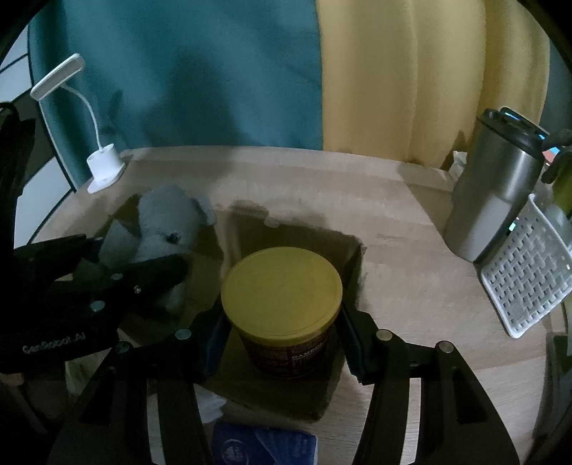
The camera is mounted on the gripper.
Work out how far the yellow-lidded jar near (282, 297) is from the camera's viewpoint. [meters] 0.093 m.
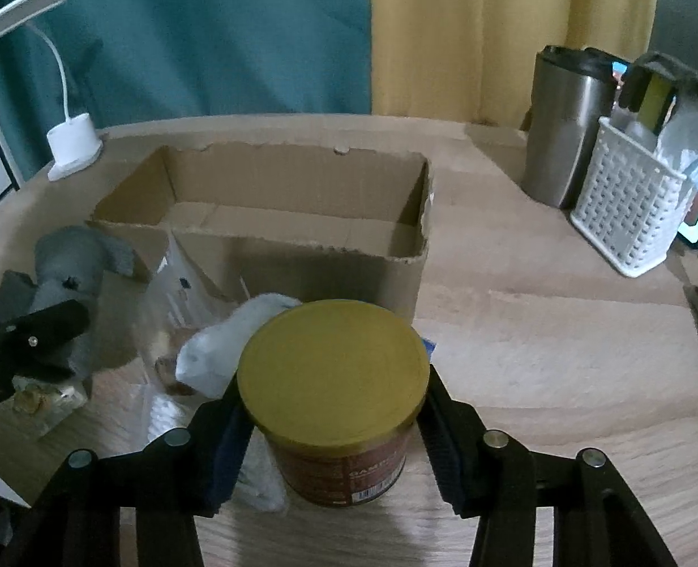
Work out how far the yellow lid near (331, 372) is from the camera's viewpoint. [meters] 0.095 m.
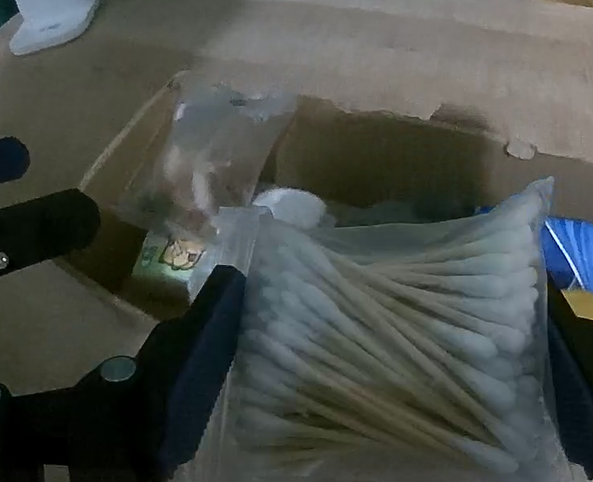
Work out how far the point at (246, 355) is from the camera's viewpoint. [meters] 0.110 m.
